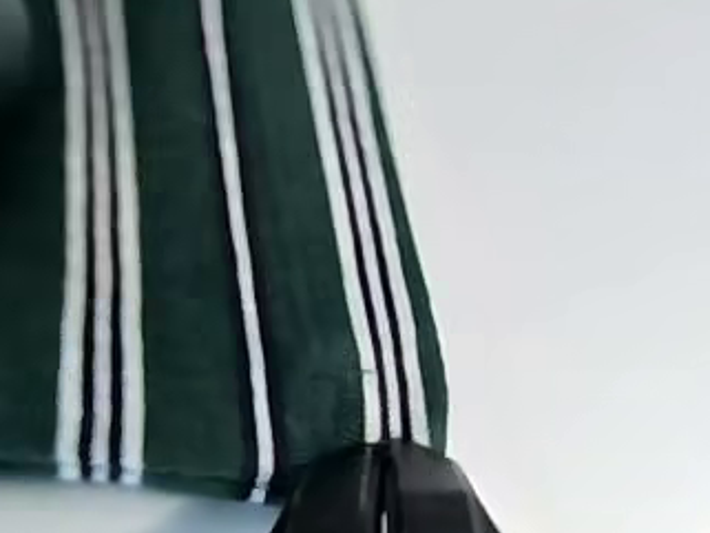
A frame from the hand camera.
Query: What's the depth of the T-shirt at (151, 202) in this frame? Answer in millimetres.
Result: 118 millimetres
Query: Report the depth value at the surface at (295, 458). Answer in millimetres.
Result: 96 millimetres
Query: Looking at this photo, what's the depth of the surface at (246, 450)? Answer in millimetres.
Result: 98 millimetres
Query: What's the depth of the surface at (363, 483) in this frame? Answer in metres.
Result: 0.079 metres
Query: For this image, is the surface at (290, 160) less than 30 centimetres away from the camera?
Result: yes
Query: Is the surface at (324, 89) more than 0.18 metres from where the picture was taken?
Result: no
